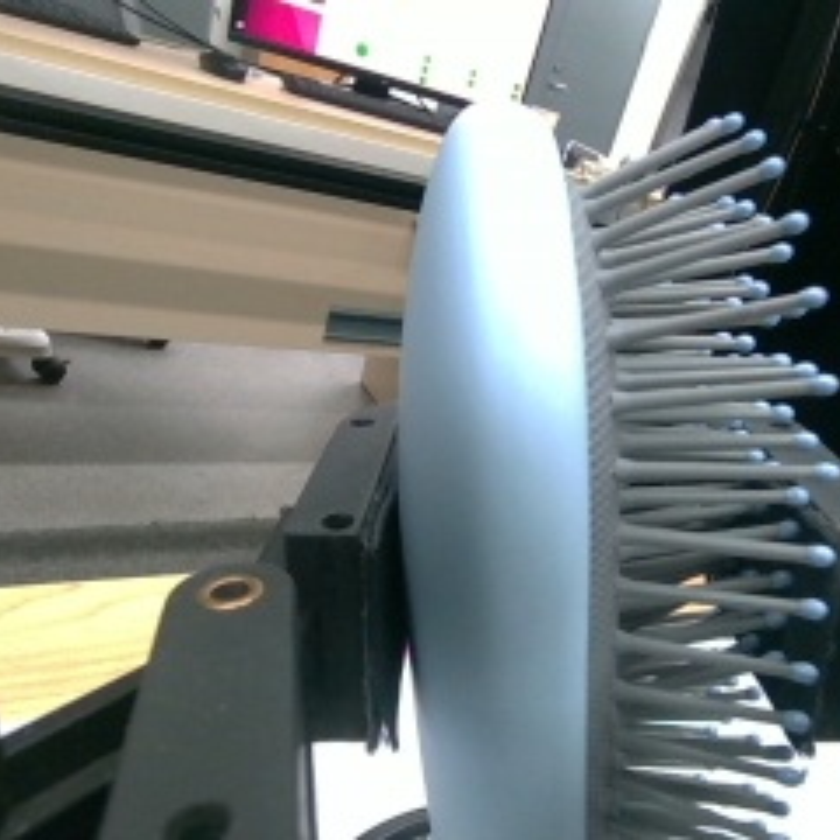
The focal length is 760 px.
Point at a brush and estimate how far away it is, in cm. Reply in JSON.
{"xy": [565, 708], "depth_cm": 7.0}
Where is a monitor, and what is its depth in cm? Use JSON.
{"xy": [442, 50], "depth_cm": 154.3}
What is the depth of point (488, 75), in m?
1.601
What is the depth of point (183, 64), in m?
1.204
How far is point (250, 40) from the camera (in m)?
1.410
